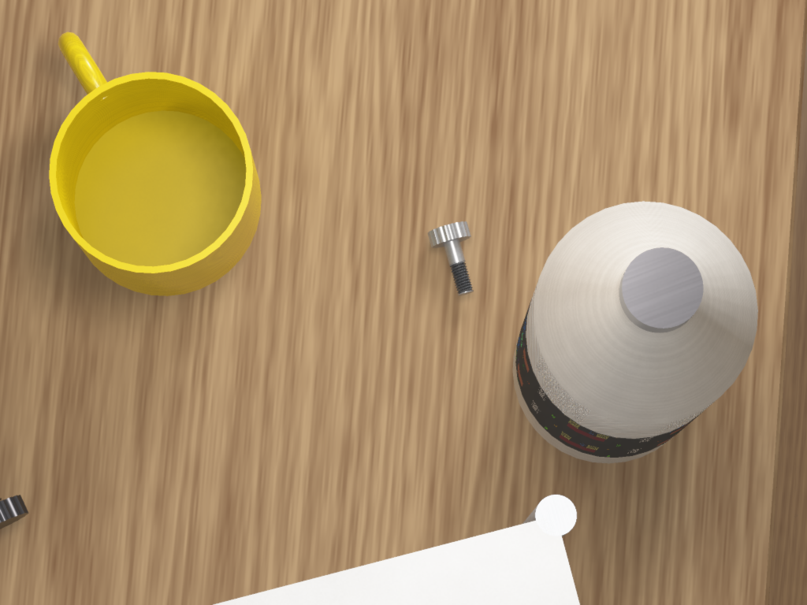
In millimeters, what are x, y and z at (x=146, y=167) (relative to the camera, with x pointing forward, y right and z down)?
(1464, -120, -63)

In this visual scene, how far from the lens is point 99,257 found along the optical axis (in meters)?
1.378

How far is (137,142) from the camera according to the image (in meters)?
1.466

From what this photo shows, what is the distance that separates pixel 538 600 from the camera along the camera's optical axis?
1.146 metres

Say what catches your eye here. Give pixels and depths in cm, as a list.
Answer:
- mug (154, 179): 146.4 cm

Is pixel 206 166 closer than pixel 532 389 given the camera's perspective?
No

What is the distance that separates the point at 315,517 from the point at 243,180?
0.161m

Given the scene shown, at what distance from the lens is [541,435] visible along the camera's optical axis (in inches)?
57.15

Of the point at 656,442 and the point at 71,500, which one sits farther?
the point at 71,500

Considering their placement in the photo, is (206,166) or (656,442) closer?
(656,442)

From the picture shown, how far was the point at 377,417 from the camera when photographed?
145.5 centimetres

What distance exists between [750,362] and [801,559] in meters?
0.749

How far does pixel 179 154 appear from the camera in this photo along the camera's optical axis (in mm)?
1465

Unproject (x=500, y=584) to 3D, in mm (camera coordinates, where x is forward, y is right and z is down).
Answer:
(1147, 36, 103)

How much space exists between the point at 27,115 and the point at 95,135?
0.040m

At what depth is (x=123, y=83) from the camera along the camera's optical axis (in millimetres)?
1389

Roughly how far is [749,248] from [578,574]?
0.567 feet

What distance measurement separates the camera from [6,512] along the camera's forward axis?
1.422 m
